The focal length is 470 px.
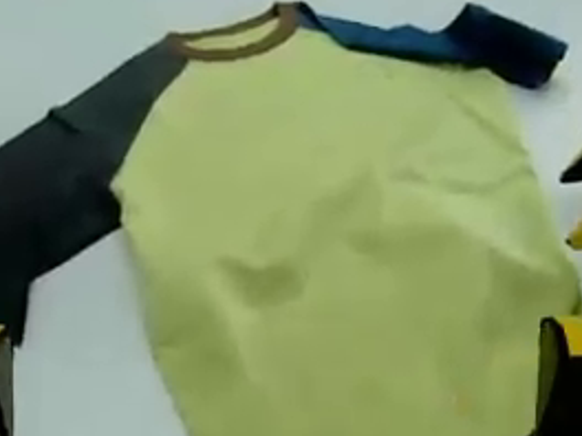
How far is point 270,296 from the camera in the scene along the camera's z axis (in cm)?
25.7

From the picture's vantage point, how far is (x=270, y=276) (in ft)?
0.867

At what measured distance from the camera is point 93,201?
11.54 inches

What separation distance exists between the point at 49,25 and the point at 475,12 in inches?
17.94

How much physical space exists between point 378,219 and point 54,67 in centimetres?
33.5

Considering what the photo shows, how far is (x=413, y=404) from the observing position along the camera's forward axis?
219mm

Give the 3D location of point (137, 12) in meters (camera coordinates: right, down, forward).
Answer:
(-0.172, -0.226, 0.465)

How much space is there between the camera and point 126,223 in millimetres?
273

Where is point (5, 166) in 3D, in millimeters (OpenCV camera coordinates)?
(-218, -31, 311)

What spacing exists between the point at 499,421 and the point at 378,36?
35.1cm

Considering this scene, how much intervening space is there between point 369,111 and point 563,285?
0.652 ft

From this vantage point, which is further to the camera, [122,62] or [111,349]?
[122,62]

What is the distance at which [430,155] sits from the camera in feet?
1.078

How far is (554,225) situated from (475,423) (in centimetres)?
15.0

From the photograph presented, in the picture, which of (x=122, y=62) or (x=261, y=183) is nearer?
(x=261, y=183)

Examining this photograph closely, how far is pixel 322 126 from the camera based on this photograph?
0.346 m

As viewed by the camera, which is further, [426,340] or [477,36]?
[477,36]

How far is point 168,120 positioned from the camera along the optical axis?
1.138ft

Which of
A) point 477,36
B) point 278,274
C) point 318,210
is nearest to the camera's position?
point 278,274

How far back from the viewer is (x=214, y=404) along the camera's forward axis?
0.715ft

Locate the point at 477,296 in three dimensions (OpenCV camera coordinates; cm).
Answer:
(10.8, 4.9, 25.7)

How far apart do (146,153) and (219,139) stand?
0.054 metres

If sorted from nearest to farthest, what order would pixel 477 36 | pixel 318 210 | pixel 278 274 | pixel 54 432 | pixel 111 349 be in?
pixel 54 432 → pixel 111 349 → pixel 278 274 → pixel 318 210 → pixel 477 36
